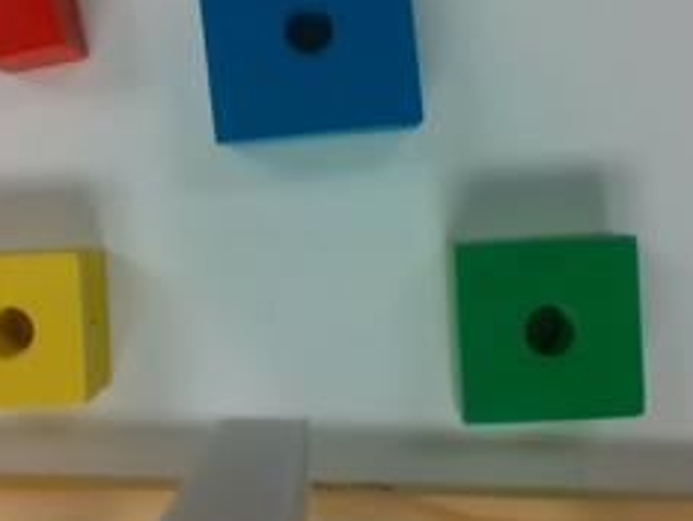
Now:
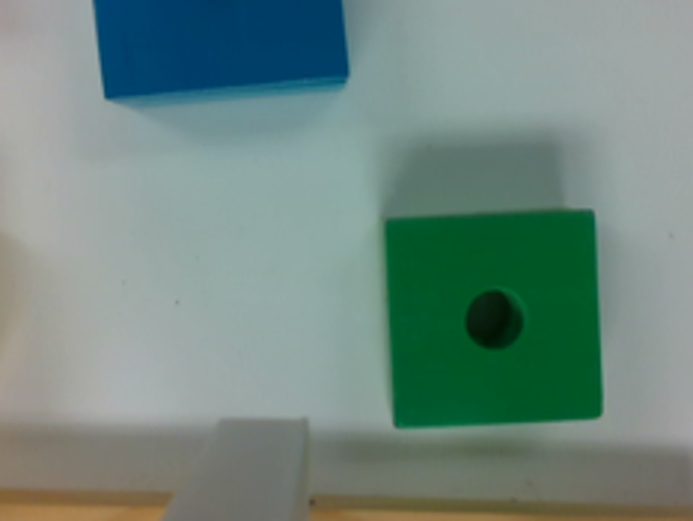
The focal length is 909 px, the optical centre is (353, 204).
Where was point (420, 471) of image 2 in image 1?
[483, 462]
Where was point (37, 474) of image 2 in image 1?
[151, 464]
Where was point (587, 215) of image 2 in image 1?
[630, 241]
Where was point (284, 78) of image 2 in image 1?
[368, 124]
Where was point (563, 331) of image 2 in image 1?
[610, 341]
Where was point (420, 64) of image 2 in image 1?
[481, 106]
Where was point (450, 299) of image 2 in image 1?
[512, 313]
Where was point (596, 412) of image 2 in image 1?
[639, 410]
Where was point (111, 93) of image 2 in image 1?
[221, 138]
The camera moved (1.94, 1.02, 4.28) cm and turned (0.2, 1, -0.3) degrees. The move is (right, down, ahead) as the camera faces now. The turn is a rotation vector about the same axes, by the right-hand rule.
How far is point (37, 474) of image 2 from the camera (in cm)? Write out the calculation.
In image 1: (151, 464)
Lens distortion: small
With the camera's turn undone = (151, 464) rotated by (-0.2, -1, 0.3) degrees = (133, 467)
Shift in x = 133 - 37 = 96 px
Pixels from centre = 133 - 353 = -220 px
Depth = (focal length * move right - pixels from centre * move ahead) / shift = (909 * 1.94 - (-220) * 4.28) / 96 = (1763.46 - (-941.6)) / 96 = 2705.06 / 96 = 28.2 cm
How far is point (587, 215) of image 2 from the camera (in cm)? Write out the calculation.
In image 1: (630, 241)
Lens distortion: small
With the camera's turn undone = (630, 241) rotated by (-0.2, -1, 0.3) degrees = (613, 245)
Shift in y = 245 - 215 = 30 px
Pixels from centre = 245 - 204 = 41 px
Depth = (focal length * move down - pixels from centre * move ahead) / shift = (909 * 1.02 - 41 * 4.28) / 30 = (927.18 - 175.48) / 30 = 751.7 / 30 = 25.1 cm
